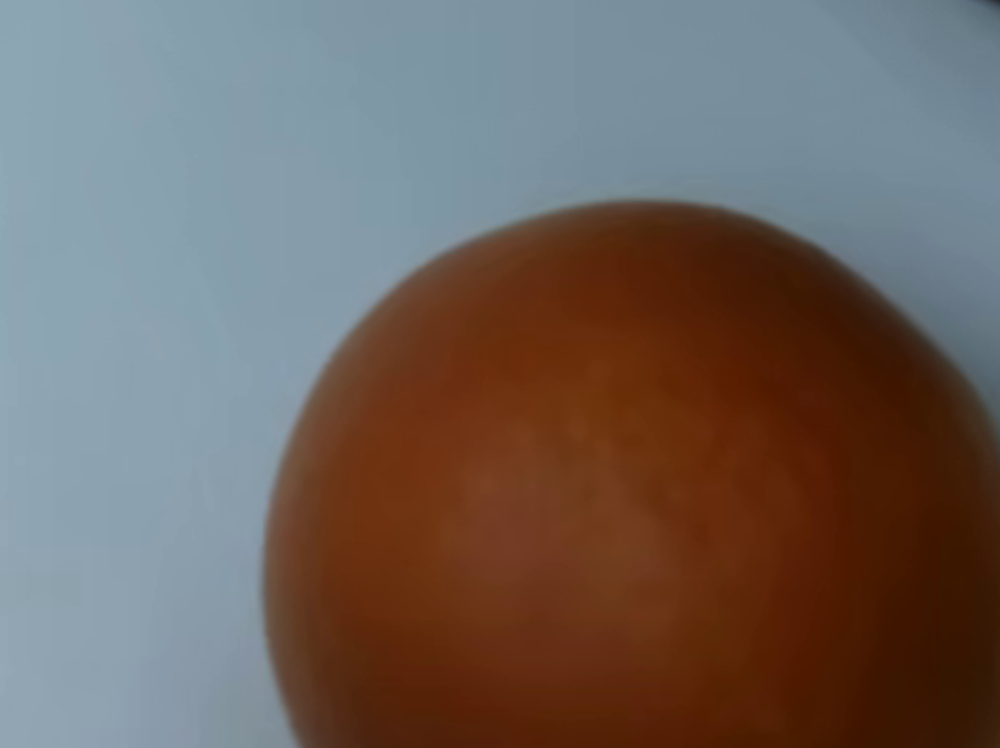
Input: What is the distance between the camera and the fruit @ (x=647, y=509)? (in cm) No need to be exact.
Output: Around 13 centimeters.
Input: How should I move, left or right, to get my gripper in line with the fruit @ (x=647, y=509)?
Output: Right.
